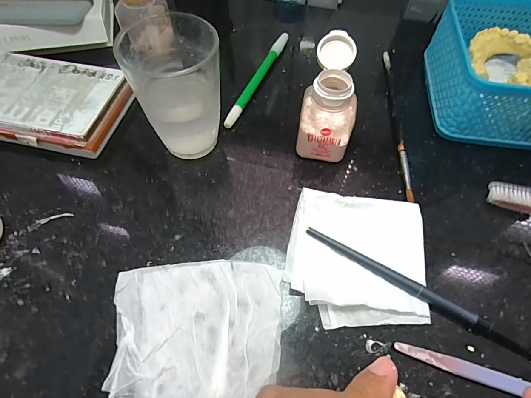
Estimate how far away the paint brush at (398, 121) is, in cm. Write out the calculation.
Edge pixels: (383, 51), (408, 202)
Physical span parallel to the image plane ≈ 14.2 cm
Span in the image = √((408 − 383)² + (202 − 51)²) = 153 px
Focal length ≈ 330 px
Depth = focal length × physical span / span in the image = 330 × 14.2 / 153 = 30.6 cm
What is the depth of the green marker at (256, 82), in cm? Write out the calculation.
Edge pixels: (287, 33), (225, 128)
Physical span parallel to the image plane ≈ 11.3 cm
Span in the image = √((287 − 225)² + (128 − 33)²) = 113 px
Depth = focal length × physical span / span in the image = 330 × 11.3 / 113 = 33.0 cm
